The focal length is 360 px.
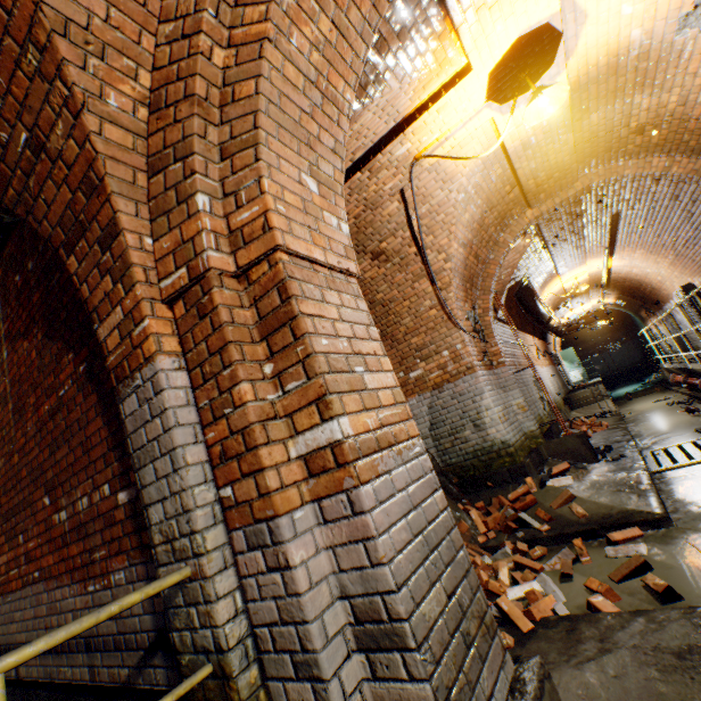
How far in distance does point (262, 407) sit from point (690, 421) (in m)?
9.51

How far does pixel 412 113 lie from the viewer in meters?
3.98

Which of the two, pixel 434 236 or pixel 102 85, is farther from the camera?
pixel 434 236

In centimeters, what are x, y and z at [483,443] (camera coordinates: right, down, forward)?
(220, 154, 605)

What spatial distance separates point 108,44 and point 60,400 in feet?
8.13

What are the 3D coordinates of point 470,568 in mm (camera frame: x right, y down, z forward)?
(578, 1049, 1745)

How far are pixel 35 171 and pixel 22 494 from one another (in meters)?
3.03

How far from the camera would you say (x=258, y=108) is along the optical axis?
68.4 inches

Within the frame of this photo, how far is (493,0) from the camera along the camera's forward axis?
3.08m

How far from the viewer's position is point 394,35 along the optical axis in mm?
3051

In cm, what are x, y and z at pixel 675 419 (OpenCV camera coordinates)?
(726, 154, 819)

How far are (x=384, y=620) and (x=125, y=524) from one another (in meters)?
1.81

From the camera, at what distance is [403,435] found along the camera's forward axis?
5.94 ft

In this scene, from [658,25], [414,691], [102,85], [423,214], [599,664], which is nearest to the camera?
[414,691]

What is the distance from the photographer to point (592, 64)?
418cm

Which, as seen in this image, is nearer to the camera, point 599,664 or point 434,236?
point 599,664

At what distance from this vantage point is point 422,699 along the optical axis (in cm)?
122

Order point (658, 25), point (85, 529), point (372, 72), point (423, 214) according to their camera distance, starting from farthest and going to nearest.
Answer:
1. point (423, 214)
2. point (658, 25)
3. point (372, 72)
4. point (85, 529)

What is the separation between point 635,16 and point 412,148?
2.35 metres

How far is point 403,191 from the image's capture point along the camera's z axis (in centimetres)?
513

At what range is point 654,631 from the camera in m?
2.18

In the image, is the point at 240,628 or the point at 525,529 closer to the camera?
the point at 240,628

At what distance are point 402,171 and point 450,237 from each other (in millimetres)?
1500
